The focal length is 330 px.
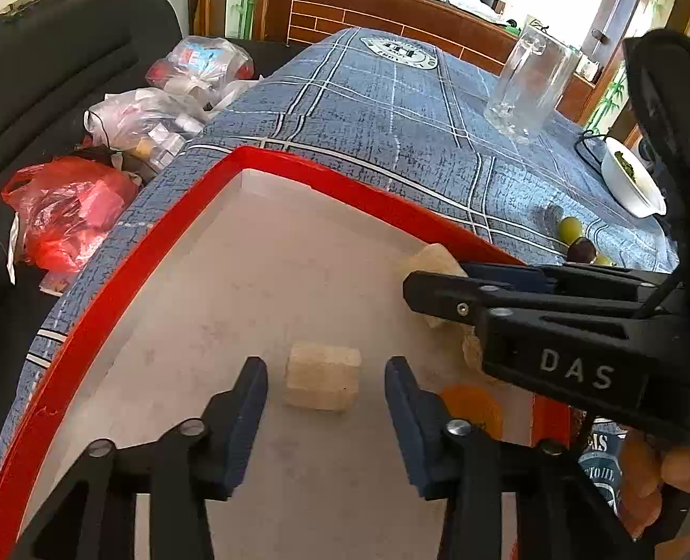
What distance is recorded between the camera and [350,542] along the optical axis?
95mm

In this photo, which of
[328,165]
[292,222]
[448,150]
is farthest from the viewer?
[448,150]

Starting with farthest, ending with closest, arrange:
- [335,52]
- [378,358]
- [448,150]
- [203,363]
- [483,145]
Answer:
[335,52] → [483,145] → [448,150] → [378,358] → [203,363]

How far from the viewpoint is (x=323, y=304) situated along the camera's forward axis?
5.84 inches

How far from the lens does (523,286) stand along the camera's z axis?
0.14 meters

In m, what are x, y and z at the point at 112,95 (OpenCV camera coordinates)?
(-0.584, -0.478, 0.572)

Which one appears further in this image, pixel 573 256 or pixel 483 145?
pixel 483 145

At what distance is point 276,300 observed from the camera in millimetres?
142

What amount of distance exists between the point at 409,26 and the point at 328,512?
1127 millimetres

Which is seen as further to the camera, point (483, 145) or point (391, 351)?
point (483, 145)

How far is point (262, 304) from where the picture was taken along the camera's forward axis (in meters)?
0.14

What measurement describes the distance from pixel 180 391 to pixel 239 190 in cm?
10.6

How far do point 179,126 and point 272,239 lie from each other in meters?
0.56

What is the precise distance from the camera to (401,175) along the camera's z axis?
0.21 m

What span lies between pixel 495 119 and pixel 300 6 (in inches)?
36.23

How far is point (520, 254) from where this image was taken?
218 mm

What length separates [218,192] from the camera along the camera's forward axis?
0.15 m

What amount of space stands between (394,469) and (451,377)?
52 mm

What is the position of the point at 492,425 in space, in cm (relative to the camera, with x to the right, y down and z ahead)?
(5.9, 5.7, 11.1)

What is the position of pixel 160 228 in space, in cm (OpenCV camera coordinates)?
(-7.7, -2.2, 12.0)

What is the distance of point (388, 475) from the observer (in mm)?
114

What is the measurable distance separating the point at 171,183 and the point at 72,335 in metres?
0.11

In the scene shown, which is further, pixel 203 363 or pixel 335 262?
pixel 335 262
